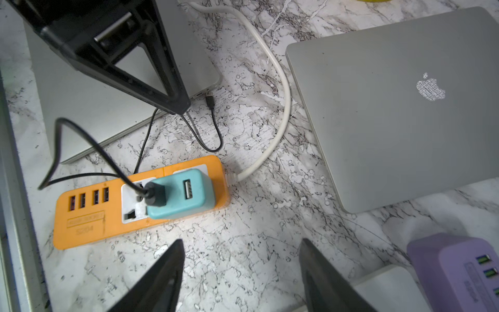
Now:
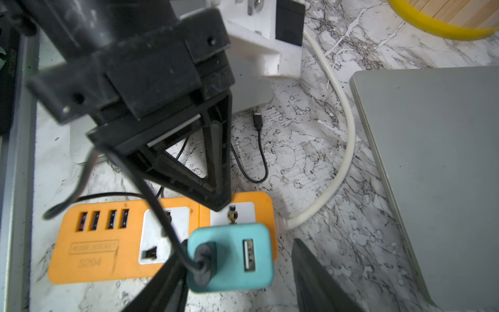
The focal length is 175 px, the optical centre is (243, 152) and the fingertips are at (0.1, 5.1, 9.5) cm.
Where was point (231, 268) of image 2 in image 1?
[176, 199]
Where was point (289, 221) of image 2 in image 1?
[239, 174]
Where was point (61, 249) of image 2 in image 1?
[60, 225]
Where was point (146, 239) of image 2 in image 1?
[125, 205]
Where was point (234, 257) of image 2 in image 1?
[177, 192]
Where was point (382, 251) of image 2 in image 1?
[314, 184]
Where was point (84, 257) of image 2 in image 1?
[79, 227]
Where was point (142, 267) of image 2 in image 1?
[126, 225]
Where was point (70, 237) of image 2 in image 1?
[65, 215]
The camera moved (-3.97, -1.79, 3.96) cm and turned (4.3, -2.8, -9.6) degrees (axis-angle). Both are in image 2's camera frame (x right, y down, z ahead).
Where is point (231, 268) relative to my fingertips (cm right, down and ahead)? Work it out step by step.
In image 1: (176, 199)
Lens distortion: small
With the camera's turn undone = (176, 199) rotated by (-4.3, 2.8, 9.6) degrees = (176, 201)
Parallax in y = 201 - 268 = -67 px
Pixels from centre = 201 - 152 = 49 px
Depth = (focal length * move down - pixels from centre * move ahead) / parallax = (175 * (-1.79) - 49 * 3.96) / (-67) = (-313.25 - 194.04) / (-67) = -507.29 / (-67) = 7.6 cm
Right of the camera ~ -0.5 cm
Down from the camera ~ 4.7 cm
From the fingertips = (right, down, depth) - fingertips = (-0.5, 4.7, 7.6) - (0.1, 5.1, 9.5) = (-0.6, -0.4, -1.9) cm
Between the fingers? maybe
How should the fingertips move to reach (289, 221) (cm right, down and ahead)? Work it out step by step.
In image 1: (239, 174)
Lens distortion: small
With the camera's turn undone = (239, 174) rotated by (-4.3, 2.8, 9.6) degrees = (243, 187)
Parallax in x = 243 - 289 = -46 px
Pixels from centre = 243 - 243 = 0 px
Depth = (focal length * move right - pixels from centre * move ahead) / parallax = (175 * (-3.97) - 0 * 3.96) / (-46) = (-694.75 - 0) / (-46) = -694.75 / (-46) = 15.1 cm
Right of the camera ~ 4.0 cm
Down from the camera ~ 5.6 cm
From the fingertips = (right, down, depth) - fingertips = (4.0, 5.6, 15.1) - (0.1, 5.1, 9.5) = (3.9, 0.5, 5.6) cm
Between the fingers? no
